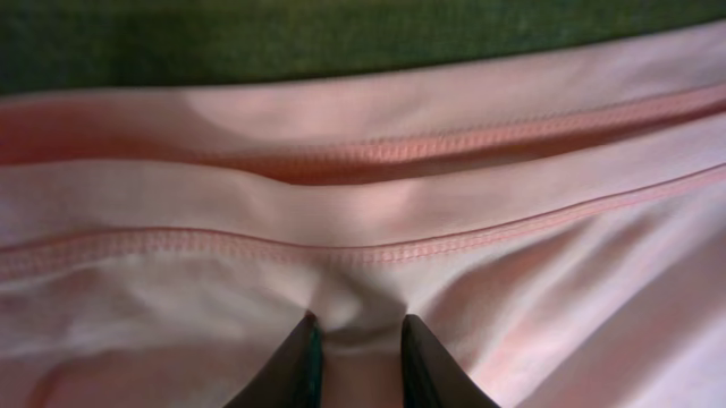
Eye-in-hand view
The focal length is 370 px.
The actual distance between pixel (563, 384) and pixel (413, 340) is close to 0.067 m.
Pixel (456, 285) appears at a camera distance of 0.099 m.
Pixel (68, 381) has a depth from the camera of 0.092 m.
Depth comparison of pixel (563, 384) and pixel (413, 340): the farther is pixel (563, 384).
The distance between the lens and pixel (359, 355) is 0.098 m.
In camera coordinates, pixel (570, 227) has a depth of 0.099 m.
